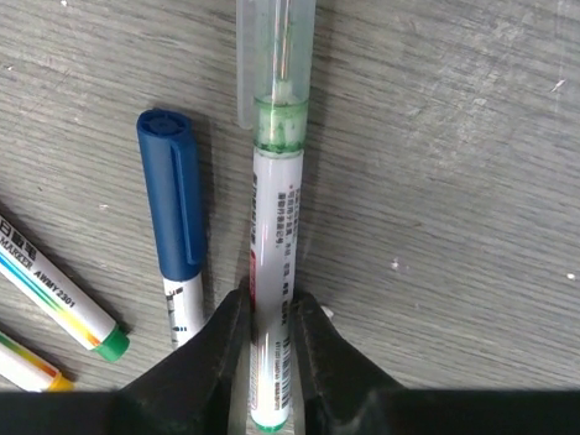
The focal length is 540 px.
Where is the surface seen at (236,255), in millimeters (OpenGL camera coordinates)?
(-14, -10, -143)

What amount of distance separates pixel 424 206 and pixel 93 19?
8.7 centimetres

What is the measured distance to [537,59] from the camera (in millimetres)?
113

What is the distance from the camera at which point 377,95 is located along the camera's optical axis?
0.119 m

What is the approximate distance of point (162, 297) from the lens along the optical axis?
0.497ft

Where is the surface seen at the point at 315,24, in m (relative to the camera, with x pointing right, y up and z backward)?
(0.005, 0.040, -0.113)

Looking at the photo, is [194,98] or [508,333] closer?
[194,98]

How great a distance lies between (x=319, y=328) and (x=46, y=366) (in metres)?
0.101

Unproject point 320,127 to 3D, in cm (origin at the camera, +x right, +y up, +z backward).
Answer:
(0.7, 2.0, -12.4)

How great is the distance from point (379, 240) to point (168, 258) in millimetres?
53

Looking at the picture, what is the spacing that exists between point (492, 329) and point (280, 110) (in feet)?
0.283

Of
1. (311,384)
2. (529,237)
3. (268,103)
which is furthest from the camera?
(529,237)

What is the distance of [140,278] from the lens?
0.149m

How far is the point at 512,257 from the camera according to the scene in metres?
0.136

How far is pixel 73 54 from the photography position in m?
0.120

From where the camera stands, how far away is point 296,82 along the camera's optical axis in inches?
4.37

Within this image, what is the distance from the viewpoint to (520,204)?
12.9 centimetres

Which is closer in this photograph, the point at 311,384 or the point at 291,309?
the point at 311,384

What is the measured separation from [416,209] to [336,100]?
0.034m

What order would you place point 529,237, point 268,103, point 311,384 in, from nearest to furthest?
point 311,384 → point 268,103 → point 529,237

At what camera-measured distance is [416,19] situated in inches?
4.37

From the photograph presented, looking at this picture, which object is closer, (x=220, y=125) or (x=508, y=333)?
(x=220, y=125)

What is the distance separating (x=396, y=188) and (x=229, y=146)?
0.135ft
